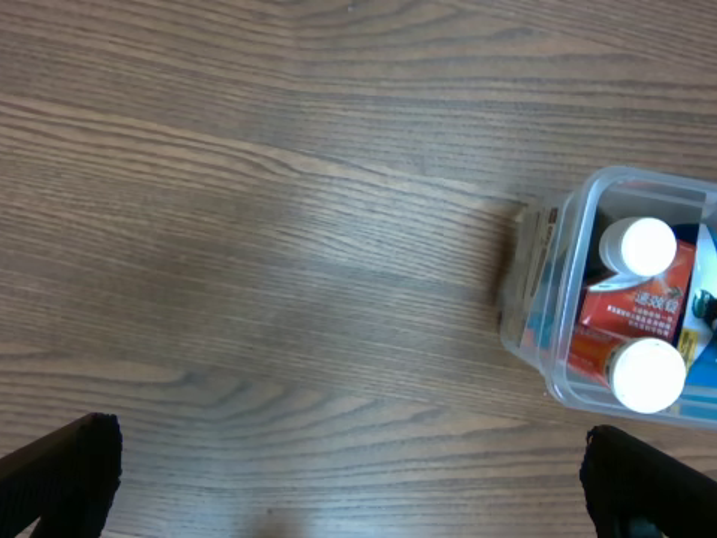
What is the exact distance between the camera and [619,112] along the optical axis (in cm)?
36.1

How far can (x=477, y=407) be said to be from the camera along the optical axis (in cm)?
35.7

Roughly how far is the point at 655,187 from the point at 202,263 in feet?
0.908

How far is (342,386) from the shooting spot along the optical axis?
1.125 feet

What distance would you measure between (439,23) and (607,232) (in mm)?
189

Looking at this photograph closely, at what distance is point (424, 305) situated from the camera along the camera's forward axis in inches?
13.69

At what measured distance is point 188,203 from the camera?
322 millimetres

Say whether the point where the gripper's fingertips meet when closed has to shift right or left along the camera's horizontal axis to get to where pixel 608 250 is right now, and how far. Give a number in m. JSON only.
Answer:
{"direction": "right", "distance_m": 0.131}

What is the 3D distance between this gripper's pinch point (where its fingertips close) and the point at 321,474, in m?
0.274

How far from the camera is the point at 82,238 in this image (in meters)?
0.315

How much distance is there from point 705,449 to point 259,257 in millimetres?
378

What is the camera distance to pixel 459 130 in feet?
1.131

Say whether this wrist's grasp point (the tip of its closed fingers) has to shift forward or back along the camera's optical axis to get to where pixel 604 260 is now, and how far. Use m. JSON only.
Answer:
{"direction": "forward", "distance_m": 0.164}

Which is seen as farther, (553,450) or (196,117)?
(553,450)

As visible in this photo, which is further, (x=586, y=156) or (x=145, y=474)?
(x=586, y=156)

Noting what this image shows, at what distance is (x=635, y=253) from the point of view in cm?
24.2

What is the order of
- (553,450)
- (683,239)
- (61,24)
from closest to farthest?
(61,24) < (683,239) < (553,450)

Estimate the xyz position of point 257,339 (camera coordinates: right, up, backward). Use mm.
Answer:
(-69, -49, -333)

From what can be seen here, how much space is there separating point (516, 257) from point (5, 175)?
1.141 feet

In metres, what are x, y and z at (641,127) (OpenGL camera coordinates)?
(0.211, 0.105, -0.364)

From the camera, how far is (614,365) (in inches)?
8.66

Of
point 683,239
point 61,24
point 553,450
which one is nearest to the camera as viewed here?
point 61,24

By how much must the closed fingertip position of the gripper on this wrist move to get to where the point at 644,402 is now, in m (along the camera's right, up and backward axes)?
(0.132, -0.027, -0.125)

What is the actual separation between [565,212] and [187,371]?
0.260m

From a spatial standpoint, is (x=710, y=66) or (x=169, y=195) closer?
(x=169, y=195)

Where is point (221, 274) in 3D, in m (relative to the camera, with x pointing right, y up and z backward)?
(-0.093, -0.004, -0.328)

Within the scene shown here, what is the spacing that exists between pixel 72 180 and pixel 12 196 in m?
0.039
